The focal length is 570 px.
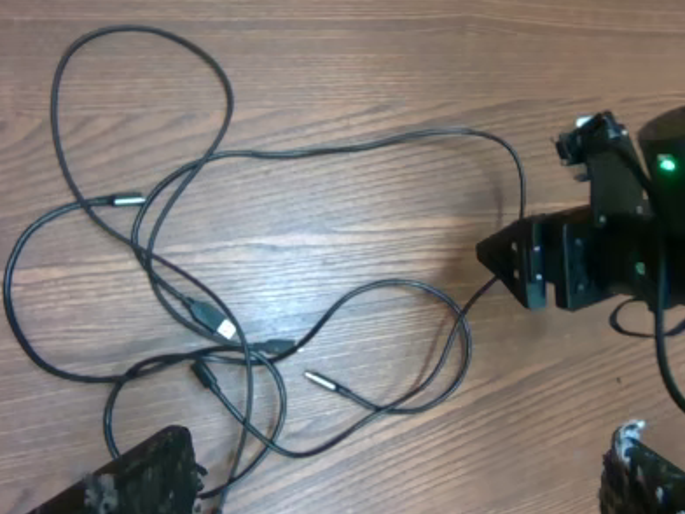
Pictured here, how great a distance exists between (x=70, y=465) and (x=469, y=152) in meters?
0.45

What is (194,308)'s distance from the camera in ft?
1.59

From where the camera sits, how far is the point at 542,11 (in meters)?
0.65

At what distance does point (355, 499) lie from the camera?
486 millimetres

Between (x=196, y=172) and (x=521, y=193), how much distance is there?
1.065 ft

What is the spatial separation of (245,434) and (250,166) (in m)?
0.23

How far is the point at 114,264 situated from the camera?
0.48 meters

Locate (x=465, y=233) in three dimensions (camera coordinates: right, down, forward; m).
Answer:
(0.124, -0.024, 0.562)

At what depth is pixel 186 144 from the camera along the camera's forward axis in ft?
1.69

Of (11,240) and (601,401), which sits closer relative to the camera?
(11,240)

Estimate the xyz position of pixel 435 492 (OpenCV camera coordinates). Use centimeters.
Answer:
(8.4, 21.1, 50.2)

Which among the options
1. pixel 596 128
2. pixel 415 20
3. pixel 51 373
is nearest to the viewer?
pixel 596 128

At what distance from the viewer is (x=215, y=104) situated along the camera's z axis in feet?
1.74

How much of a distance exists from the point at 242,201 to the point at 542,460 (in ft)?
1.23

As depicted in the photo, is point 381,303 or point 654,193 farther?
point 381,303

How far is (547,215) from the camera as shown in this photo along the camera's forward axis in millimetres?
388

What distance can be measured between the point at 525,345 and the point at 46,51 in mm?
505

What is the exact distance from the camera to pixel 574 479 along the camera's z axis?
0.54 meters

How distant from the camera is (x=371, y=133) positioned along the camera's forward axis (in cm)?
56.1

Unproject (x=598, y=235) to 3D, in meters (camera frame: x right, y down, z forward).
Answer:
(0.176, -0.015, 0.373)

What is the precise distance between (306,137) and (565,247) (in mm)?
273

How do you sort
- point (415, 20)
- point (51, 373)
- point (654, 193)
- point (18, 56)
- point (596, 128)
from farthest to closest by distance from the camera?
point (415, 20) → point (18, 56) → point (51, 373) → point (596, 128) → point (654, 193)

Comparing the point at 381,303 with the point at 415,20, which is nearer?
the point at 381,303
